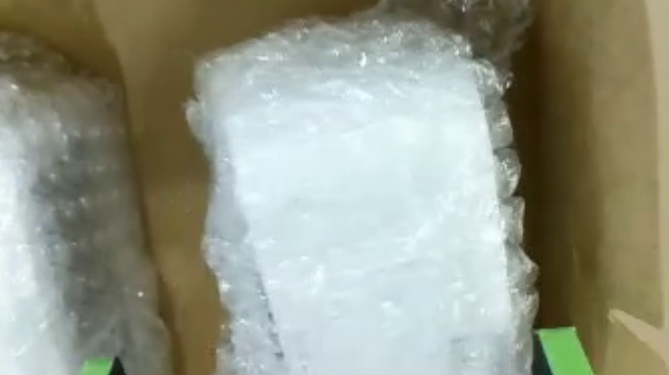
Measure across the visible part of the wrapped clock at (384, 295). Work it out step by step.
True size ~ 6.3 cm
Endpoints: (224, 305), (534, 286)
Apparent size = sqrt((534 - 224)**2 + (305 - 286)**2) = 311 px
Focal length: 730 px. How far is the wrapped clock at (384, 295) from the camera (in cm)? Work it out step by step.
Depth = focal length * true size / apparent size = 730 * 6.3 / 311 = 14.8 cm
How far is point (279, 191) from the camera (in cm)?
13.3
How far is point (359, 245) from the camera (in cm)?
13.6
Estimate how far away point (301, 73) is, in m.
0.13
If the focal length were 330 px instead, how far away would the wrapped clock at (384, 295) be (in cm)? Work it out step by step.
Depth = focal length * true size / apparent size = 330 * 6.3 / 311 = 6.7 cm
